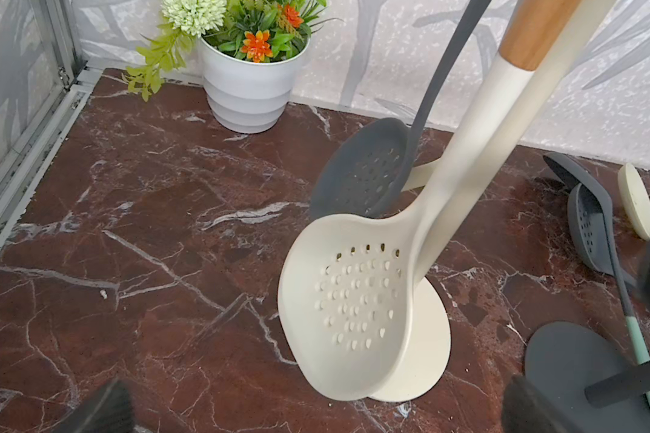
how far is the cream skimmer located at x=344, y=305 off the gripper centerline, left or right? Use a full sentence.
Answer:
To line the gripper up with the cream skimmer located at x=344, y=305, it needs to move 0.7 in right.
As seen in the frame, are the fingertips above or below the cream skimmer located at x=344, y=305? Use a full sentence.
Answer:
In the frame, the fingertips are below the cream skimmer located at x=344, y=305.
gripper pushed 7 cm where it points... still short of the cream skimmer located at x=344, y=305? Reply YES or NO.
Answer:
YES
